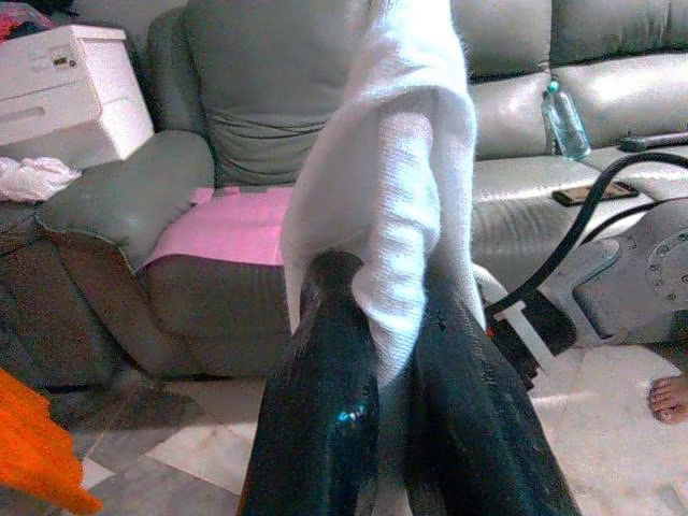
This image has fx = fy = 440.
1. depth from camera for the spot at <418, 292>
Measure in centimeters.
Approximately 6.5 cm.
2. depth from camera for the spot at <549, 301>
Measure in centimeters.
Approximately 28.9 cm.
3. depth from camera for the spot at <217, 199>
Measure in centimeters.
Approximately 111.5 cm.
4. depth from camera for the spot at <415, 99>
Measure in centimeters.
Approximately 6.9 cm.
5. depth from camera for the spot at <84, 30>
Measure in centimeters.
Approximately 93.7 cm.
